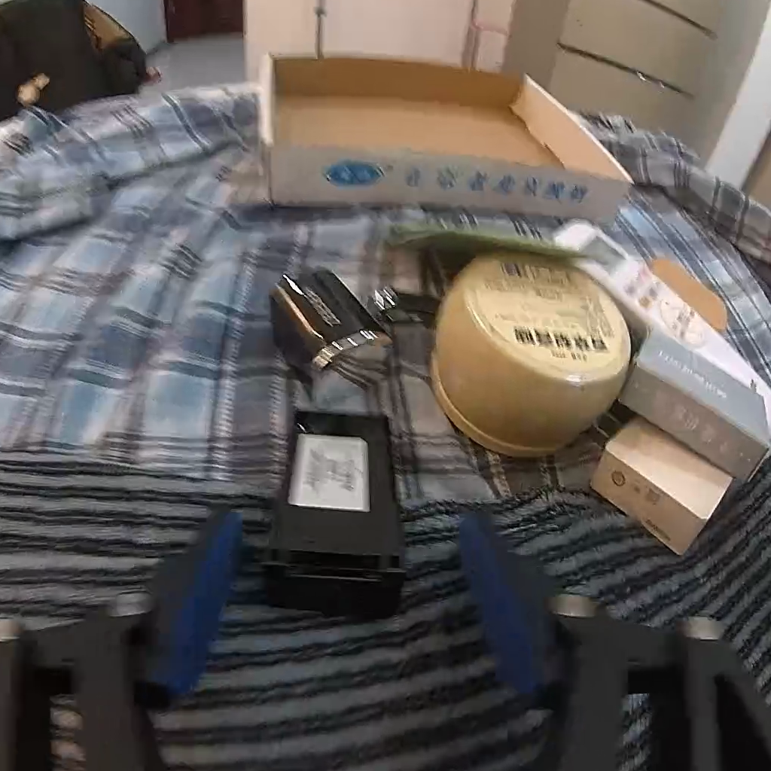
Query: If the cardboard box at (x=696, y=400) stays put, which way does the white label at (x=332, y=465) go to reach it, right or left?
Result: right
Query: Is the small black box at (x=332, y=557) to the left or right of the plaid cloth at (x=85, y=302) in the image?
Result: right
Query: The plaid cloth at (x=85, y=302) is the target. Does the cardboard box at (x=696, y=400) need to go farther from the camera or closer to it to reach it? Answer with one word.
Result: farther
